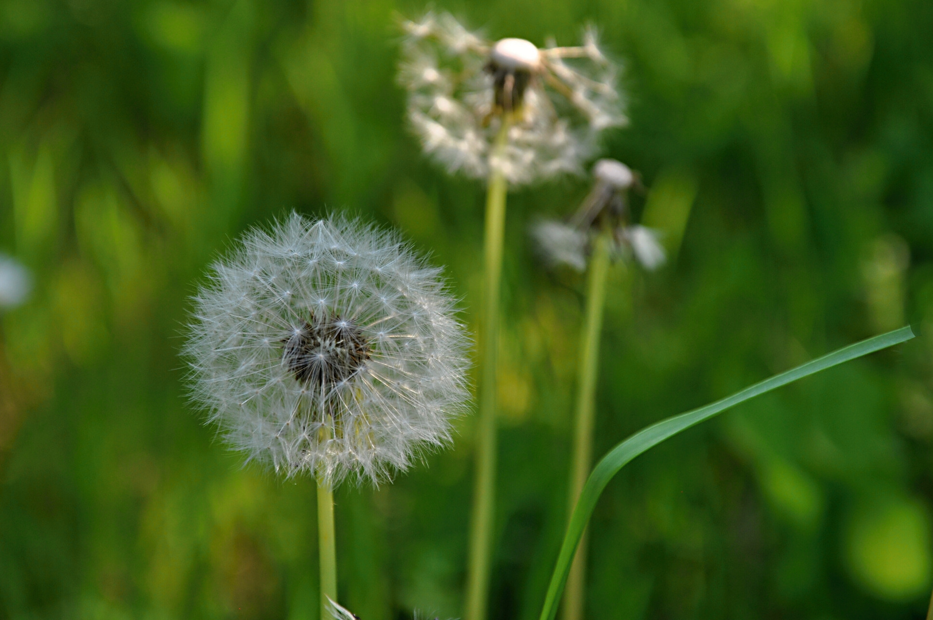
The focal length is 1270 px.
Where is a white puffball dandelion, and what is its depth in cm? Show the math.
Pixel: (327, 350)
Opposite edges: (199, 291), (462, 409)
Size in pixels = √((462 - 199)² + (409 - 291)²) = 288 px
Real size ≈ 4.7 cm
Depth = focal length × real size / size in pixels = 1270 × 4.7 / 288 = 20.7 cm
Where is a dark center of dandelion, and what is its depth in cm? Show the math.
Pixel: (326, 351)
Opposite edges: (283, 357), (369, 344)
Size in pixels = √((369 - 283)² + (357 - 344)²) = 87 px
Real size ≈ 1.3 cm
Depth = focal length × real size / size in pixels = 1270 × 1.3 / 87 = 19.0 cm
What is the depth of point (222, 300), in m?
0.210
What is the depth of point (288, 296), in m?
0.208
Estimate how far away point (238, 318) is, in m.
0.211
